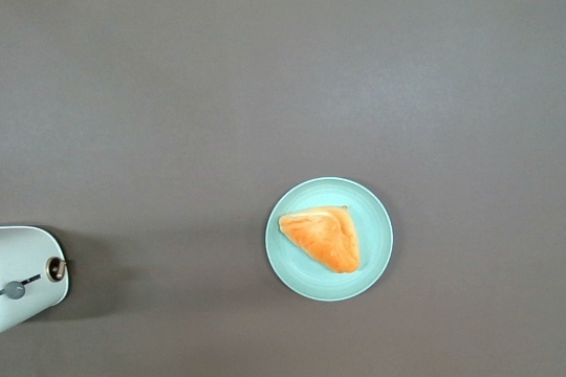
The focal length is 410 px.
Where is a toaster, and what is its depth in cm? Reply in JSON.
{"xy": [21, 279], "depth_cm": 55.4}
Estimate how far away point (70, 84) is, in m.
0.60
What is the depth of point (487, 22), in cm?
58.7
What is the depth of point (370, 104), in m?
0.61
